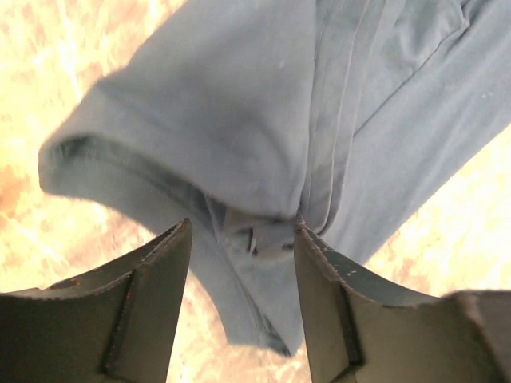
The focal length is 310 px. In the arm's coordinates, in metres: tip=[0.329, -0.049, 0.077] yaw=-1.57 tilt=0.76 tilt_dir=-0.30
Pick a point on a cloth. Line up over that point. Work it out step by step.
Cloth: pixel (261, 112)
Spot straight below the gripper: (224, 209)
Offset right in the image ≈ 0.021 m
Offset up in the image ≈ 0.059 m
Image right, in the arm's axes = (cos(yaw), sin(yaw)) = (cos(-1.57), sin(-1.57)) = (0.001, -1.000)
Image up, in the arm's axes = (-sin(yaw), cos(yaw)) = (1.000, 0.001)
Move = offset right * image right + offset up * image up = 0.021 * (0.001, -1.000) + 0.059 * (1.000, 0.001) = (0.059, -0.021) m
Target = tip + move = (0.329, -0.049) + (0.059, -0.021) = (0.388, -0.070) m
Distance to move = sqrt(0.059^2 + (-0.021)^2) = 0.063 m
Already lined up (within 0.02 m)? 0.063 >= 0.02, so no
